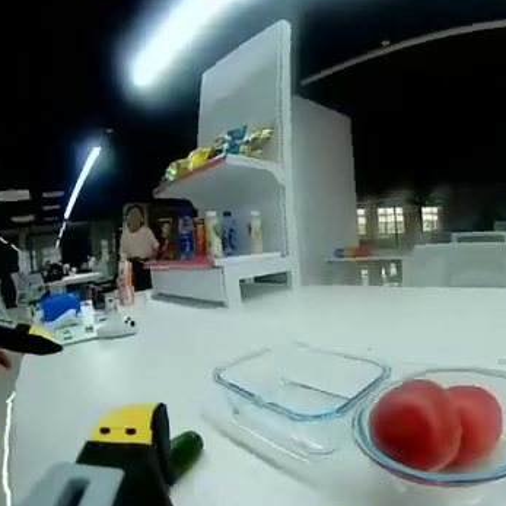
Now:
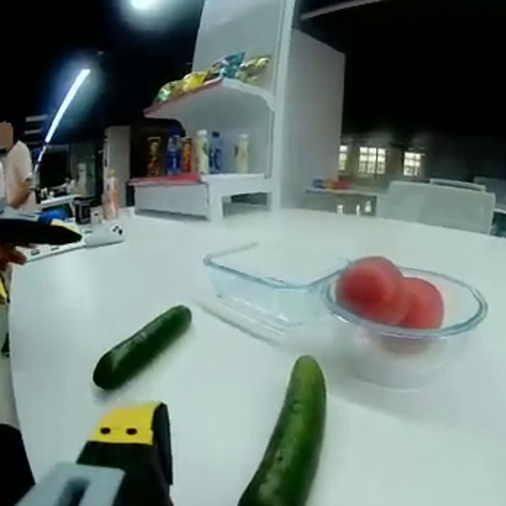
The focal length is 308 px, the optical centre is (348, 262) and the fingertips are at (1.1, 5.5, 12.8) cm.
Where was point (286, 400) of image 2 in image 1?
out of view
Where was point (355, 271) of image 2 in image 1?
[391, 406]
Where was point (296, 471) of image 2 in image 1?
out of view
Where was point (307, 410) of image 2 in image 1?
out of view
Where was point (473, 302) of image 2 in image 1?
out of view
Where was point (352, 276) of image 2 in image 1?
[388, 412]
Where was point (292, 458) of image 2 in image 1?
out of view
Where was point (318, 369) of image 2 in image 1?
out of view
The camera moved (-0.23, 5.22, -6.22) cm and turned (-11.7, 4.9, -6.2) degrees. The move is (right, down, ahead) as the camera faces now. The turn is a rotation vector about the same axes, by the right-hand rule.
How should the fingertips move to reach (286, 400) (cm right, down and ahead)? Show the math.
In image 1: out of view, so can't triangulate
Depth by eye ≈ 20.3 cm
Right of the camera ≈ -4.5 cm
Down from the camera ≈ 9.9 cm
From the fingertips = (right, down, depth) - fingertips = (-4.5, 9.9, 20.3) - (1.1, 5.5, 12.8) = (-5.6, 4.4, 7.5) cm
Is that point where the fingertips would close? no
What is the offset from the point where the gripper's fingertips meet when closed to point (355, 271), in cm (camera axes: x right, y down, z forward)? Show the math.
In image 1: (391, 406)
Lens distortion: too large to triangulate
Depth by eye ≈ 27.2 cm
Right of the camera = (x - centre x) × depth / focal length = (355 - 348) × 27.2 / 308 = 0.6 cm
Down from the camera = (y - centre y) × depth / focal length = (271 - 262) × 27.2 / 308 = 0.8 cm
From the fingertips = (right, down, depth) - fingertips = (0.6, 0.8, 27.2) - (1.1, 5.5, 12.8) = (-0.5, -4.7, 14.4) cm
Is that point where the fingertips would close? no
